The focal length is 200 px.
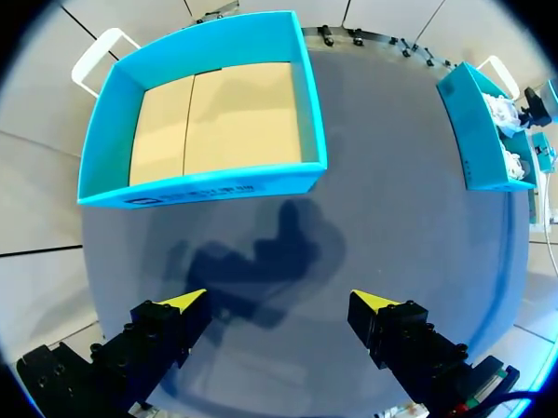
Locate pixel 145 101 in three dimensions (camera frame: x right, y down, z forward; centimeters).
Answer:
(-31.5, -25.9, 33.7)

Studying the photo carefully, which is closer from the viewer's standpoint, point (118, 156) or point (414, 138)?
point (118, 156)

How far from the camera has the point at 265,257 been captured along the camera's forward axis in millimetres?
317

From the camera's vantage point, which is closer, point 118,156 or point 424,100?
point 118,156

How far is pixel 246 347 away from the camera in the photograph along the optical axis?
0.307 m

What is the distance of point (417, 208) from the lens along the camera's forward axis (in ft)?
1.034

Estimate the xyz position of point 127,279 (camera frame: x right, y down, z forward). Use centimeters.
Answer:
(-33.9, 15.2, 32.1)

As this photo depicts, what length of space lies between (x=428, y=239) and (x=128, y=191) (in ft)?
1.658

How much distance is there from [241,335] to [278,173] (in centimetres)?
30.4

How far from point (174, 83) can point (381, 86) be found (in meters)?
0.464

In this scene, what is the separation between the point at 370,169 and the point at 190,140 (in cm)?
33.4

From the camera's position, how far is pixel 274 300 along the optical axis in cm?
31.2

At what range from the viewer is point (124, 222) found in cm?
32.8

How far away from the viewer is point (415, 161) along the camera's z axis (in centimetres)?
32.1

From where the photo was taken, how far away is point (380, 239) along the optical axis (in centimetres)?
31.4

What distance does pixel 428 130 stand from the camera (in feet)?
1.065

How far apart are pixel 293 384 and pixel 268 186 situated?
1.338 ft

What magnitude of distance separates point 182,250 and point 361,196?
0.333 meters

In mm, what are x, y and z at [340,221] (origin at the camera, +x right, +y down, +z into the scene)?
(102, 20, 318)

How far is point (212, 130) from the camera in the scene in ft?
1.079
